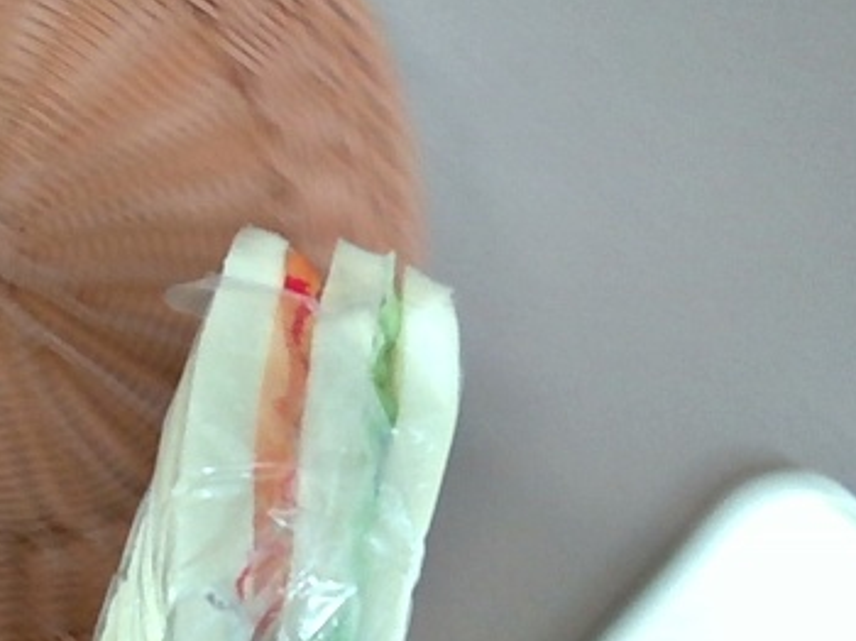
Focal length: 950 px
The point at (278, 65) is 24 mm above the table.
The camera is 338 mm above the table.
